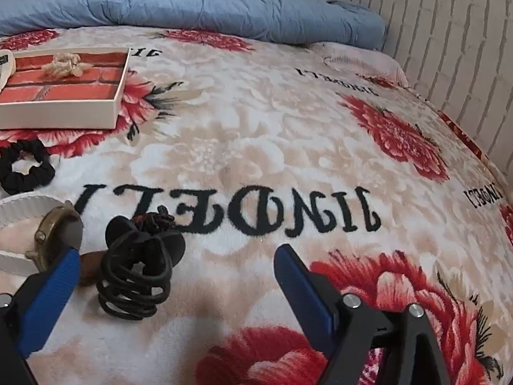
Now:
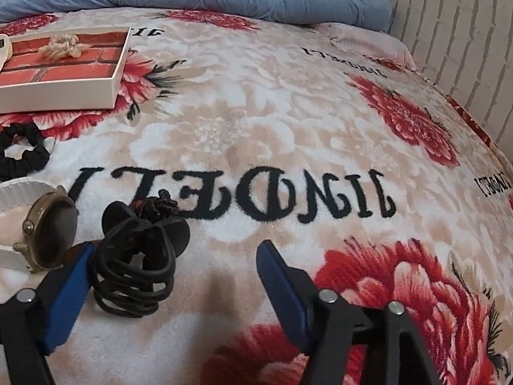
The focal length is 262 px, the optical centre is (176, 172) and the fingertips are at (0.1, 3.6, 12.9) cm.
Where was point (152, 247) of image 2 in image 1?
[151, 257]
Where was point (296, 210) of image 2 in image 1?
[283, 225]
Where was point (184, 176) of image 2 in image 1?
[180, 194]
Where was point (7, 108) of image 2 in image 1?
[12, 124]
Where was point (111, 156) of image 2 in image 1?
[113, 174]
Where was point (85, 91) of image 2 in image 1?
[87, 111]
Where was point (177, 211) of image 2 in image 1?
[174, 225]
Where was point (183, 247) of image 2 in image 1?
[179, 258]
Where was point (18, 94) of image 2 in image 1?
[22, 111]
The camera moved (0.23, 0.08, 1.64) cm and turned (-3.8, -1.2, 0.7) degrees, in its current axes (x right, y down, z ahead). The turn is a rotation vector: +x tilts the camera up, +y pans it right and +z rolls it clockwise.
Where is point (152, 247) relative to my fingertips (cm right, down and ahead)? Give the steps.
Match in image 1: (151, 257)
Lens distortion: small
With the camera's turn undone = (151, 257) rotated by (3.8, 1.2, -0.7) degrees = (158, 238)
Parallax in y = 238 - 247 = -9 px, too small to triangulate
Estimated depth ≈ 11.5 cm
Right of the camera = (x - centre x) × depth / focal length = (152 - 176) × 11.5 / 262 = -1.1 cm
Down from the camera = (y - centre y) × depth / focal length = (247 - 172) × 11.5 / 262 = 3.3 cm
From the fingertips = (right, down, depth) - fingertips = (-1.1, 3.3, 11.5) - (0.1, 3.6, 12.9) = (-1.2, -0.3, -1.4) cm
Between the fingers? yes
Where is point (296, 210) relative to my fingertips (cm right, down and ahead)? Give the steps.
Match in image 1: (283, 225)
Lens distortion: too large to triangulate
Estimated depth ≈ 16.9 cm
Right of the camera ≈ 8.4 cm
Down from the camera ≈ 2.7 cm
From the fingertips = (right, down, depth) - fingertips = (8.4, 2.7, 16.9) - (0.1, 3.6, 12.9) = (8.3, -0.9, 4.0) cm
Between the fingers? no
